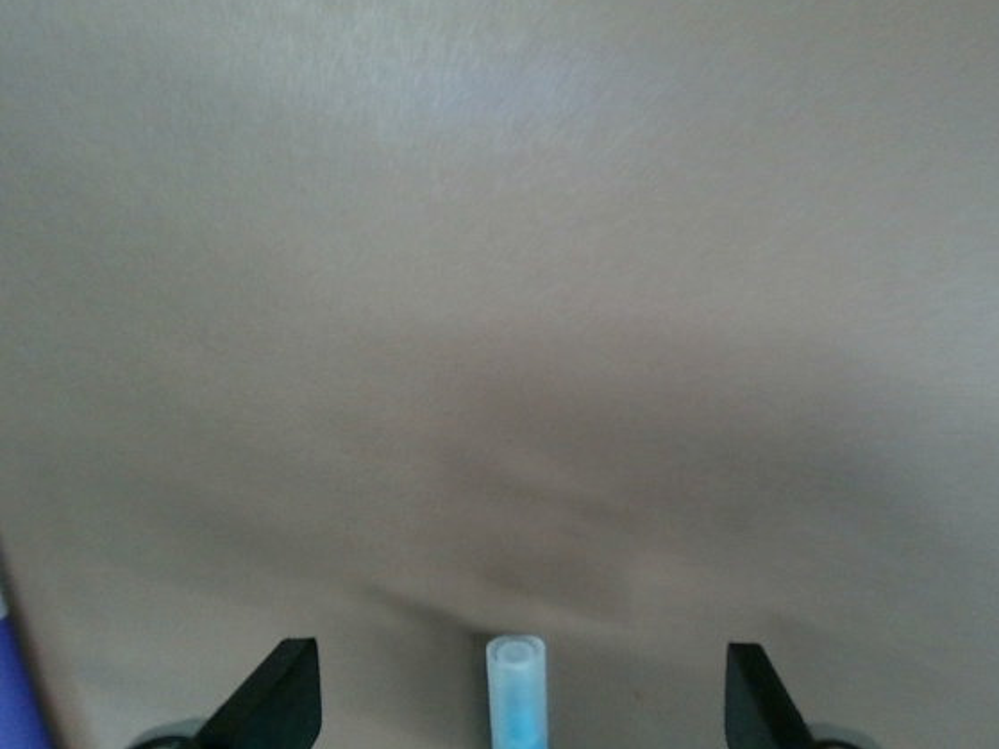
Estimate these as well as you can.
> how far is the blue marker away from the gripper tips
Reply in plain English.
About 3.6 centimetres from the blue marker.
